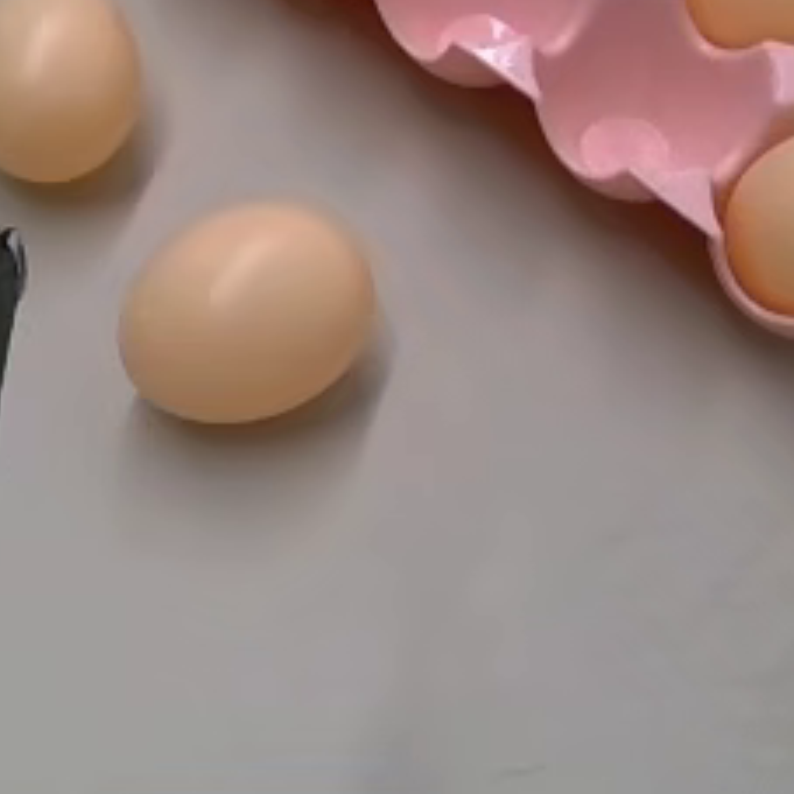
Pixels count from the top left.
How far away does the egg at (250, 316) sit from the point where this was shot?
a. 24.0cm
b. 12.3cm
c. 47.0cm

a

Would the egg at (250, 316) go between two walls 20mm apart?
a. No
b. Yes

a

